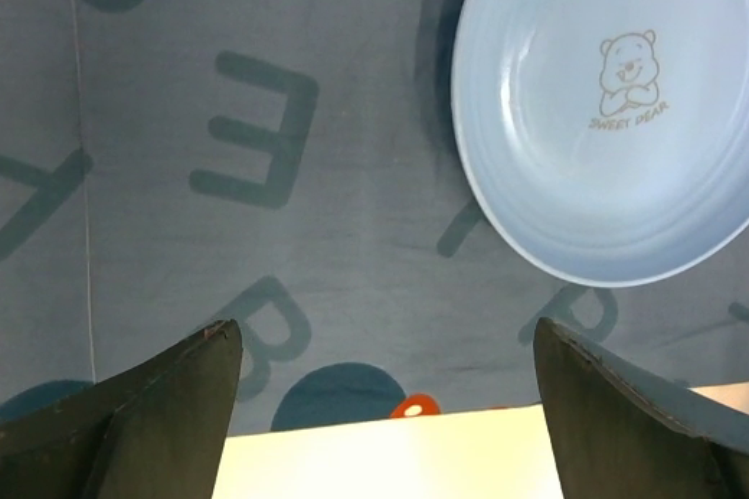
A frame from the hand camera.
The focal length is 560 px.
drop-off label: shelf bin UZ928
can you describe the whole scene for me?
a wrist or hand-held camera looks down at a grey fabric printed with darker letters and a few round shapes. a pale blue dish with a bear drawing is at the upper right, partly cut off by the frame. two dark gripper fingers come in from the bottom corners, with a bright pale yellow area between them.

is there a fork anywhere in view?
no, there's no fork in view.

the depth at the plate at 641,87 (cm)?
27.1

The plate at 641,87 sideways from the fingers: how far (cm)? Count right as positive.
12.3

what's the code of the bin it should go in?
bin UZ928

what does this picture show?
a light blue dish with a cartoon bear on it sits on a grey cloth printed with letters, with two dark gripper fingers at the bottom.

